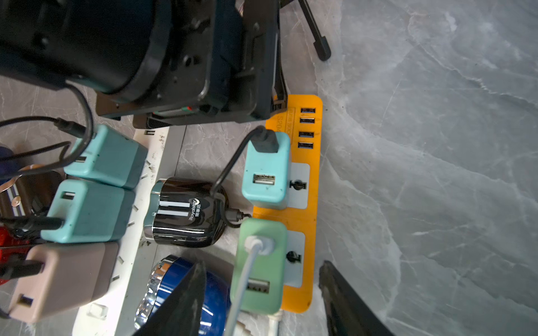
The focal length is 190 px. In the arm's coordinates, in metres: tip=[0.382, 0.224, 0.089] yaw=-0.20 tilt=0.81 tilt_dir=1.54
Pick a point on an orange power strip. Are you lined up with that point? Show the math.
Orange power strip: pixel (294, 121)
Where the gripper would land if lowered straight down: (279, 256)
Offset right in the picture ≈ 0.019 m
Offset up in the picture ≈ 0.104 m
Picture right, in the arm's axes = (cos(yaw), sin(yaw)) = (cos(-0.20), sin(-0.20)) = (0.980, -0.199)
Picture up, in the arm's axes = (-sin(yaw), cos(yaw)) = (0.199, 0.980)
Move = offset right × picture right + offset up × picture up = 0.019 × (0.980, -0.199) + 0.104 × (0.199, 0.980) = (0.039, 0.098) m
Goal = tip + move = (0.382, 0.224) + (0.039, 0.098) = (0.421, 0.322) m
Length of the move = √(0.039² + 0.098²) = 0.105 m
Lined up (within 0.02 m)? 0.105 ≥ 0.02, so no
